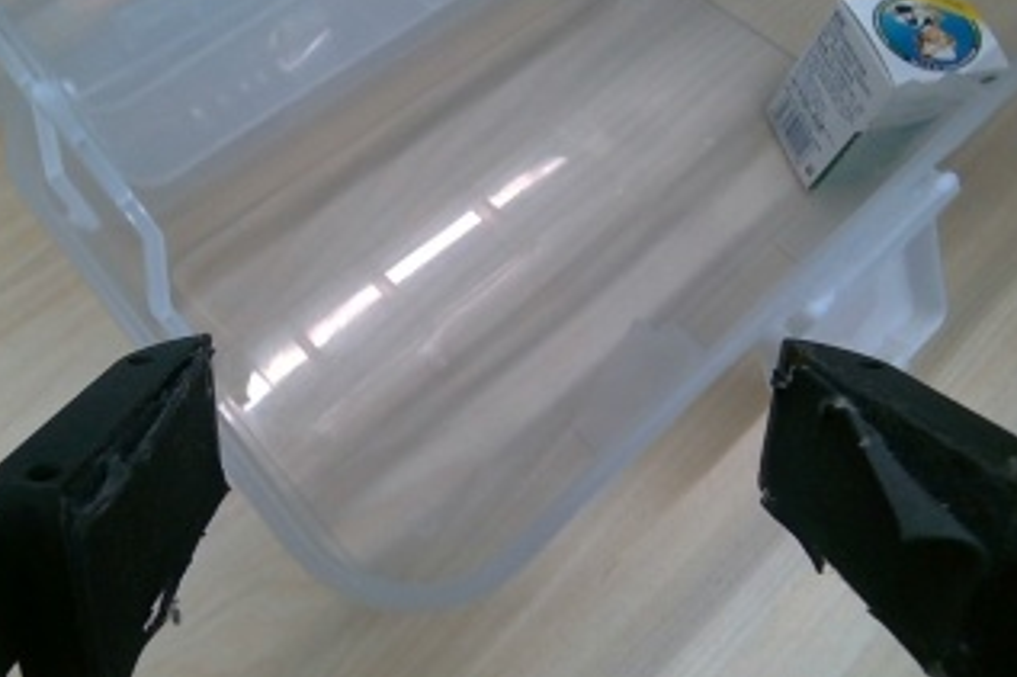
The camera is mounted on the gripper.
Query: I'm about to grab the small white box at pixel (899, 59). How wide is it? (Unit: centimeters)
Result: 5.2 centimeters.
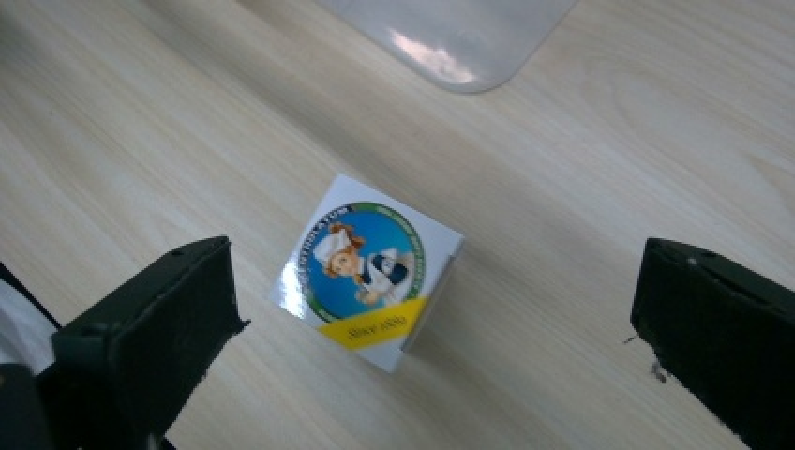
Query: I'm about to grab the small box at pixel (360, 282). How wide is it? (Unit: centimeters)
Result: 4.3 centimeters.
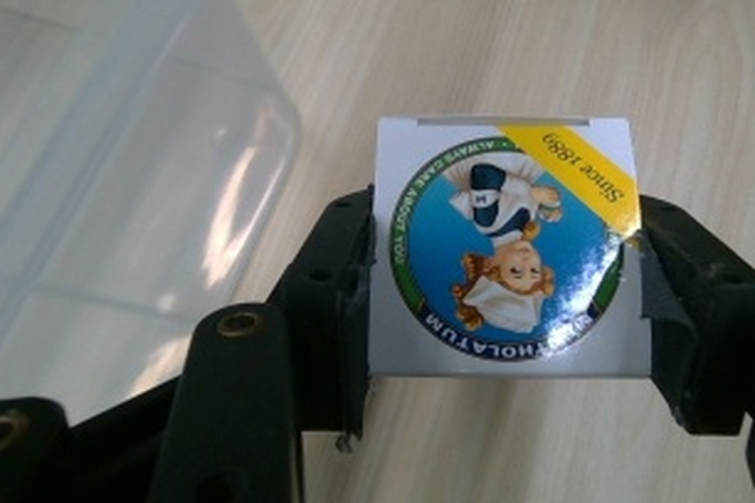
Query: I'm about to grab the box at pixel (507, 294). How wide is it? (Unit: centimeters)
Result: 3.8 centimeters.
